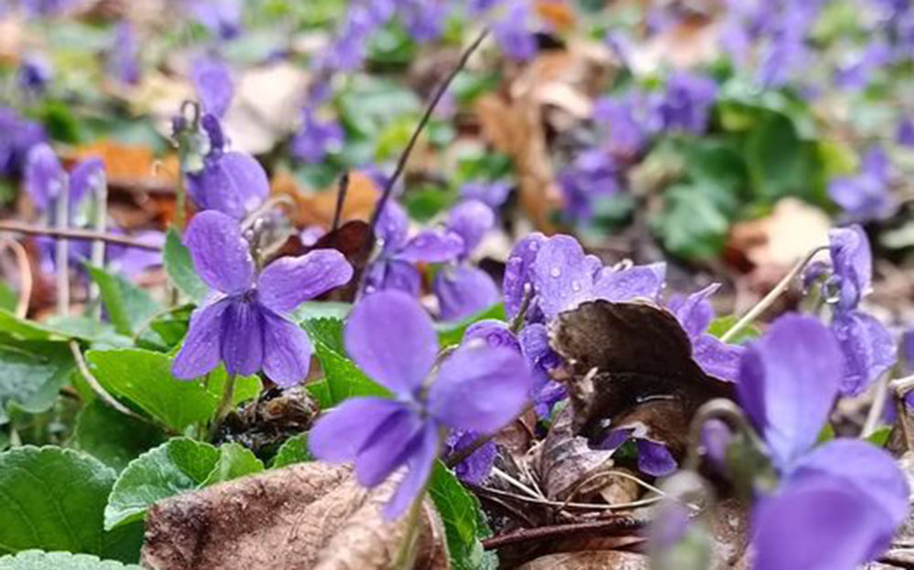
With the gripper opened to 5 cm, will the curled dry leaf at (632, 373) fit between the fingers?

Yes.

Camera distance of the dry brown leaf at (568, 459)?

Roughly 24.4 cm from the viewpoint.

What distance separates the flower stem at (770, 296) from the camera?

Around 26.5 cm.

